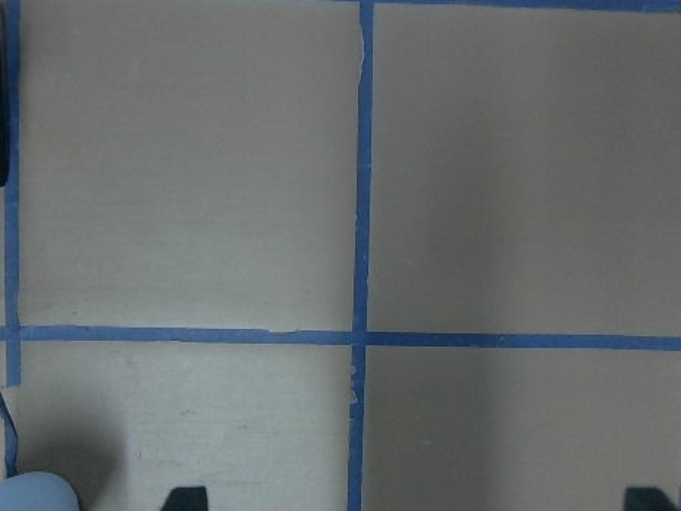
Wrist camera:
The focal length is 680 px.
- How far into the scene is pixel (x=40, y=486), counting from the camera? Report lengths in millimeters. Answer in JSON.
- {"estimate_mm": 457}
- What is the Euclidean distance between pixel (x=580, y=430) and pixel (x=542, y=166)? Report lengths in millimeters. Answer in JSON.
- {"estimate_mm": 192}
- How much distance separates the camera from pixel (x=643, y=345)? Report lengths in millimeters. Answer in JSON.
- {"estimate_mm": 483}
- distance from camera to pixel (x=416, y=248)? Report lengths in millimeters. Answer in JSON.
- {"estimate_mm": 480}
